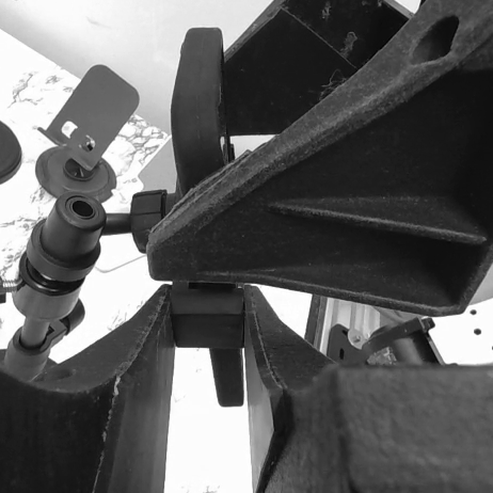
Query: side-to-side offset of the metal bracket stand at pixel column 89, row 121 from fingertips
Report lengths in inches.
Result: left 5.6
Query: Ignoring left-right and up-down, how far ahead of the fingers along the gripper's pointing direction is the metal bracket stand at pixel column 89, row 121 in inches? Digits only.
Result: 12.0
